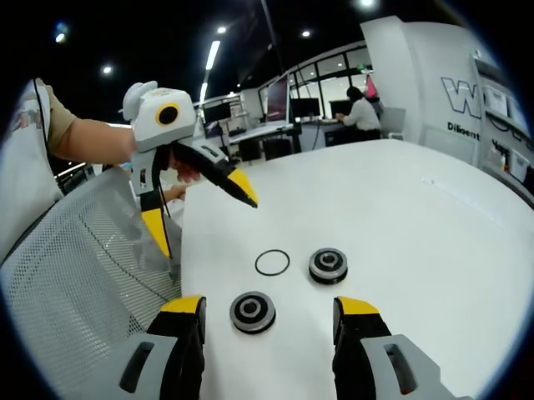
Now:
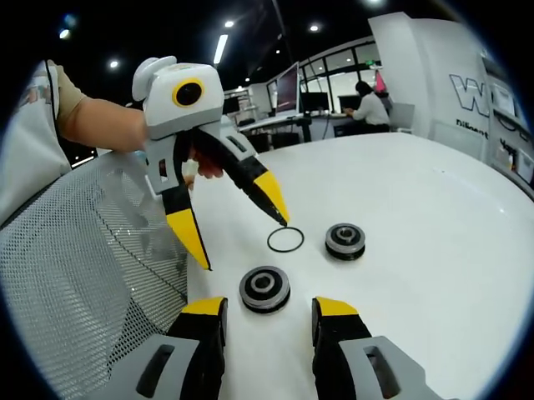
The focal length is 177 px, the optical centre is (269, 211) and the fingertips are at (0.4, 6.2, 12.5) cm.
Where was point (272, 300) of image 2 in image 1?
[259, 323]
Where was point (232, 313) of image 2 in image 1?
[224, 333]
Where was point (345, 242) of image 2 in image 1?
[328, 268]
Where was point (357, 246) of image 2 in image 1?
[339, 271]
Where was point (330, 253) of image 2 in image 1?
[314, 279]
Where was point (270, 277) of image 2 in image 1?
[257, 303]
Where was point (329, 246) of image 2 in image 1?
[313, 272]
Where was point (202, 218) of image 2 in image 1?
[189, 228]
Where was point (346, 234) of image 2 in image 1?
[329, 260]
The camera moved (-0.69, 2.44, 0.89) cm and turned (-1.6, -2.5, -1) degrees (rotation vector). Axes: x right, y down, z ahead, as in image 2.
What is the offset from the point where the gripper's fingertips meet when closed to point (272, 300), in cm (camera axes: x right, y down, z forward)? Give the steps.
Match in image 1: (259, 323)
Lens distortion: too large to triangulate
Depth by eye ≈ 12.3 cm
Right of the camera ≈ 0.3 cm
Down from the camera ≈ 6.8 cm
From the fingertips = (right, down, depth) − fingertips = (0.3, 6.8, 12.3) − (0.4, 6.2, 12.5) = (-0.1, 0.6, -0.2) cm
Is that point where the fingertips would close? yes
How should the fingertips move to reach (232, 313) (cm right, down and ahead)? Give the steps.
Match in image 1: (224, 333)
Lens distortion: too large to triangulate
Depth by eye ≈ 13.3 cm
Right of the camera ≈ -3.2 cm
Down from the camera ≈ 8.9 cm
From the fingertips = (right, down, depth) − fingertips = (-3.2, 8.9, 13.3) − (0.4, 6.2, 12.5) = (-3.6, 2.7, 0.8) cm
Is that point where the fingertips would close? no
